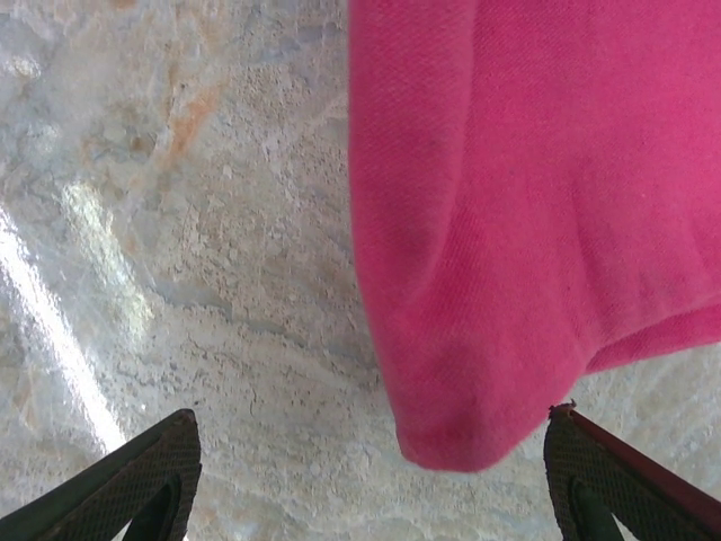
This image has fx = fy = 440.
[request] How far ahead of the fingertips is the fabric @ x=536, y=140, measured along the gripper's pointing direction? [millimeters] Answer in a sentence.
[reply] The gripper's remaining advance to be level with the fabric is 92 mm.
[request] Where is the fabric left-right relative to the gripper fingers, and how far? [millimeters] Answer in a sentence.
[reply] Measured left/right from the fingertips, the fabric sits 59 mm right.
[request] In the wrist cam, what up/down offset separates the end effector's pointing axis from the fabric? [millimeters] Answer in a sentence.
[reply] To bring the jaws onto the fabric vertically in the wrist view, the gripper should travel 46 mm up.
